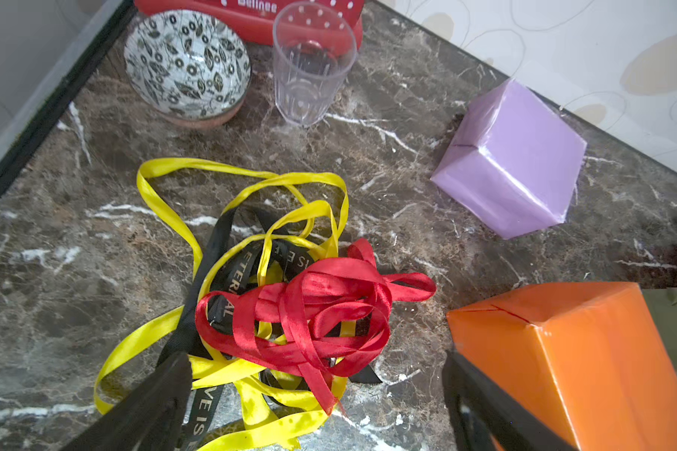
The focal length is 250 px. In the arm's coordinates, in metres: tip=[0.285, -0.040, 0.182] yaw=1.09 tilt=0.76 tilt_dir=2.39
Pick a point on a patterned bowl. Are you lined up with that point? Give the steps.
Patterned bowl: at (188, 62)
Where the gripper would land if lowered vertically: (277, 325)
Offset right in the picture ≈ -0.107 m
Offset up in the picture ≈ 0.265 m
Picture right, in the arm's axes = (cos(yaw), sin(yaw)) = (cos(1.09), sin(1.09)) = (0.462, 0.887)
Picture up, in the arm's axes = (-sin(yaw), cos(yaw)) = (-0.887, 0.462)
Move = offset right × picture right + offset up × picture up = -0.107 × (0.462, 0.887) + 0.265 × (-0.887, 0.462) = (-0.284, 0.028) m
Target = tip + move = (0.285, -0.040) + (-0.284, 0.028) = (0.001, -0.012) m
Distance to move = √((-0.284)² + 0.028²) = 0.285 m
Lined up (within 0.02 m)? 0.285 ≥ 0.02, so no
